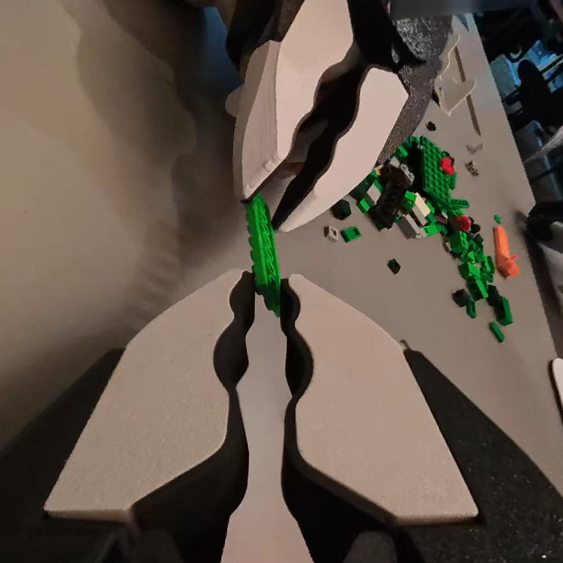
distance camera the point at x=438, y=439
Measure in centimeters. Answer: 7.4 cm
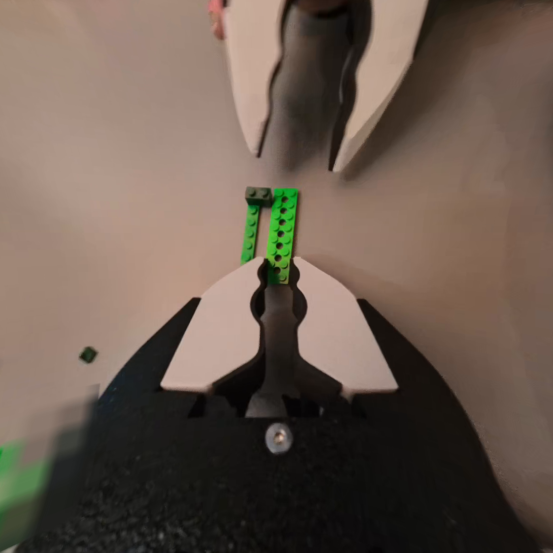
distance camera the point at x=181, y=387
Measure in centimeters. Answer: 6.3 cm
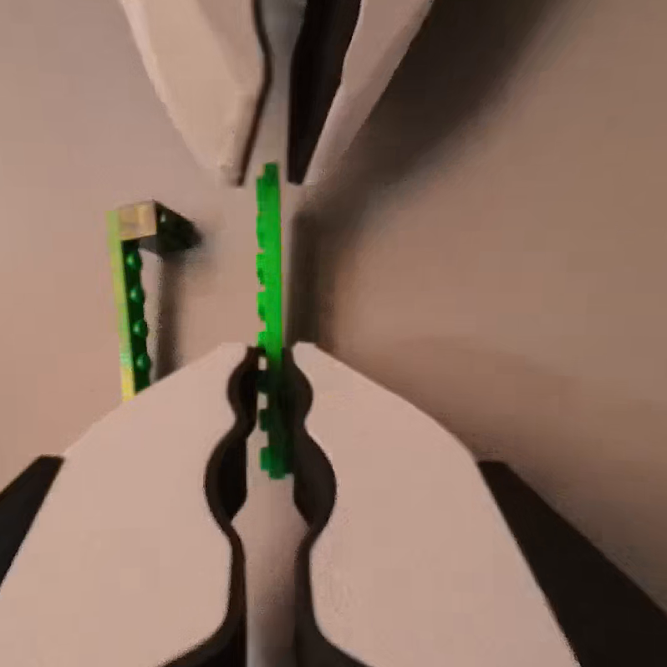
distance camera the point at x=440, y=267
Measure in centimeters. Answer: 14.8 cm
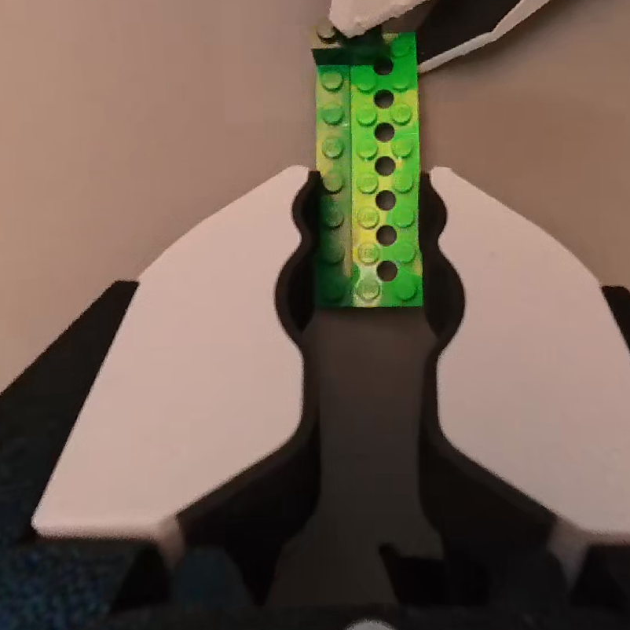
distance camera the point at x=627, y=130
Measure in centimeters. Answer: 16.5 cm
